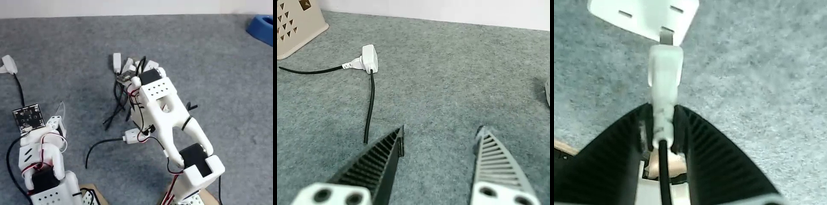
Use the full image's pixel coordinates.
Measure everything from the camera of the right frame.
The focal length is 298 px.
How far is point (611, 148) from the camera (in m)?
0.097
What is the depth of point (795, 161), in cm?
23.9
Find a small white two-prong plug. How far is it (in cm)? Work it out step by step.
Location: (664, 74)
Edges: (651, 88), (677, 91)
Size in the image = √((677 - 651)² + (91 - 88)²) = 26 px
True size ≈ 1.1 cm
Depth = focal length × true size / size in the image = 298 × 1.1 / 26 = 12.6 cm
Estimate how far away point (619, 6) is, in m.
0.139
